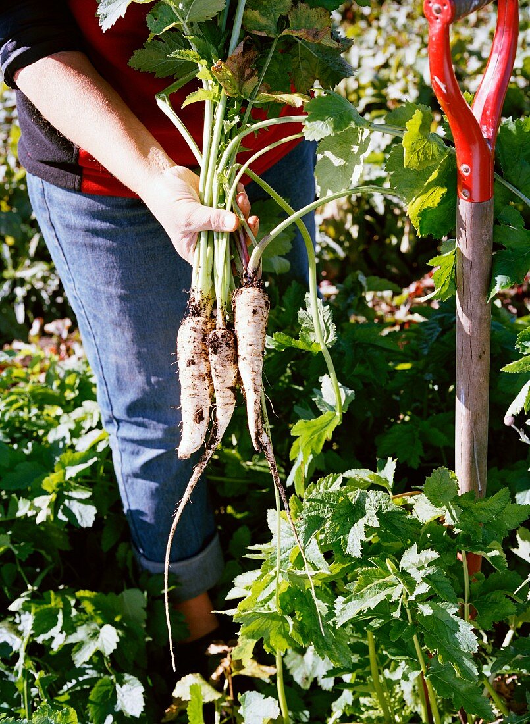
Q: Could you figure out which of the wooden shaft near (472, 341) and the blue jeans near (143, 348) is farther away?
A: Looks like the blue jeans.
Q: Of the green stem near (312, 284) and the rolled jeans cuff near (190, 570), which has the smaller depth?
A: The green stem, it seems.
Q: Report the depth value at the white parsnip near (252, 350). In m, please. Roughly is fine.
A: 1.35m, roughly.
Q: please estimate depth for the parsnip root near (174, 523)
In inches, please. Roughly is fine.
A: 54in, roughly.
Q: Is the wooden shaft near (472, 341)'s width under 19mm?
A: No.
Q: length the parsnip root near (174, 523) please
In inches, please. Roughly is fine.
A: I make the parsnip root near (174, 523) about 13in.
